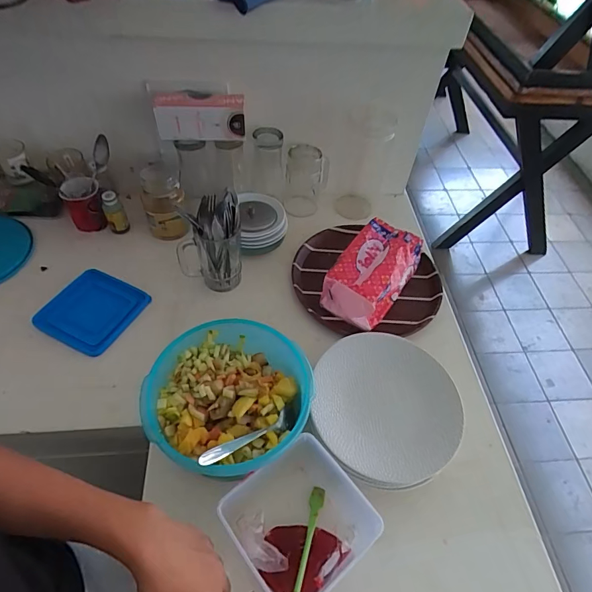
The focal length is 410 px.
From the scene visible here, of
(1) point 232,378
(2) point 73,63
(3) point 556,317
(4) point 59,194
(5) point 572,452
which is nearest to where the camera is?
(1) point 232,378

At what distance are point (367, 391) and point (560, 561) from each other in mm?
1112

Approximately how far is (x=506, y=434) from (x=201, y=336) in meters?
1.335

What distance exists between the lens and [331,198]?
2.994ft

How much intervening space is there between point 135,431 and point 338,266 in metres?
0.401

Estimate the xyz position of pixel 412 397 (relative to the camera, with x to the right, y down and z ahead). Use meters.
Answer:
(0.163, 0.141, 0.563)

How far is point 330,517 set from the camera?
1.712 ft

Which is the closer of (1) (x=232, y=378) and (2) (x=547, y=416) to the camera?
(1) (x=232, y=378)

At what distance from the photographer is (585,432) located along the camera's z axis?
147.2 centimetres

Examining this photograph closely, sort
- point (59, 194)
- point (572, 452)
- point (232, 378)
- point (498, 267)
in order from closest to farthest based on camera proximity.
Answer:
1. point (232, 378)
2. point (59, 194)
3. point (572, 452)
4. point (498, 267)

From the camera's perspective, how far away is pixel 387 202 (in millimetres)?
964

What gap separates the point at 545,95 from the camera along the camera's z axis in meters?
1.318

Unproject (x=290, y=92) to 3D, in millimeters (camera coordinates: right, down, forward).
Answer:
(-12, -427, 849)

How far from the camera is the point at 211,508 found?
51.3 cm

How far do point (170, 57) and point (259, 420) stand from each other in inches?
21.95

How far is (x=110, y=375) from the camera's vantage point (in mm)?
617

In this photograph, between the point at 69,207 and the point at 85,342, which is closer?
the point at 85,342

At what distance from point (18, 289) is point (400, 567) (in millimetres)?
747

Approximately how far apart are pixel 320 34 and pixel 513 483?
29.77 inches

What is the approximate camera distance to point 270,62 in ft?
2.328

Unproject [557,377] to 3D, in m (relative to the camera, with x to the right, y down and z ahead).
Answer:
(1.032, 0.323, 1.600)

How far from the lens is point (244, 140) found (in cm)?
72.8

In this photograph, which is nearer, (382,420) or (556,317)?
(382,420)
